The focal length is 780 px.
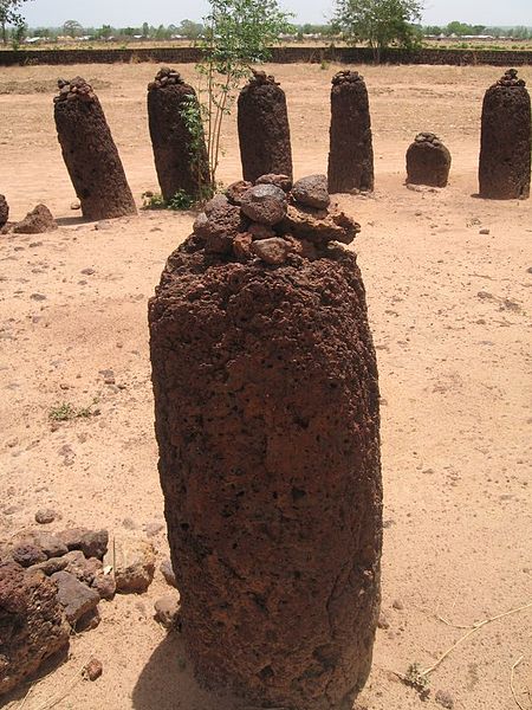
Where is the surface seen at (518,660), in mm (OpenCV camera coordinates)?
(973, 1178, 3008)

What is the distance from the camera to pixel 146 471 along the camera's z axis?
4.45 m

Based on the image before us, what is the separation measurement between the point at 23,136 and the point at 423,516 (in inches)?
630

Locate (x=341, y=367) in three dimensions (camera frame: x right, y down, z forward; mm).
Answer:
(222, 37, 2312)

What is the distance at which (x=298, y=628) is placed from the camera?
252 cm

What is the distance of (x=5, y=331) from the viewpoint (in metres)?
6.36

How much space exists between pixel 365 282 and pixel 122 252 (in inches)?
107

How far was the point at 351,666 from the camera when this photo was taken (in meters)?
2.70

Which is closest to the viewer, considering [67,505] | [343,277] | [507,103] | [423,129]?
[343,277]

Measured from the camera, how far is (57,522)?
4023 millimetres

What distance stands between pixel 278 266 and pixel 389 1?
32922mm

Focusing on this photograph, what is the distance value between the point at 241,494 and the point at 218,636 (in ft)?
1.90

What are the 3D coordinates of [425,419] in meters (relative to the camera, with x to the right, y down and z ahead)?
(1.01, 0.41, 4.96)

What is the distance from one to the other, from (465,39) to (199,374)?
68.4m

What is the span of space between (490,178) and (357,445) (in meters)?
9.52

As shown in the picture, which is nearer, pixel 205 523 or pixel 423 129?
pixel 205 523

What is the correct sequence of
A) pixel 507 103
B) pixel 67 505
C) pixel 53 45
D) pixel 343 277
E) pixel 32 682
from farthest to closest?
pixel 53 45 → pixel 507 103 → pixel 67 505 → pixel 32 682 → pixel 343 277

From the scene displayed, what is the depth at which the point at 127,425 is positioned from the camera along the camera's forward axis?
16.4 ft

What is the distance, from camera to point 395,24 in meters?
30.0

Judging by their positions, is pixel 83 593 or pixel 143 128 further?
pixel 143 128

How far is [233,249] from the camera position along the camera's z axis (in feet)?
7.41

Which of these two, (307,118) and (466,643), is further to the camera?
(307,118)

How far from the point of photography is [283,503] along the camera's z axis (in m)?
2.37
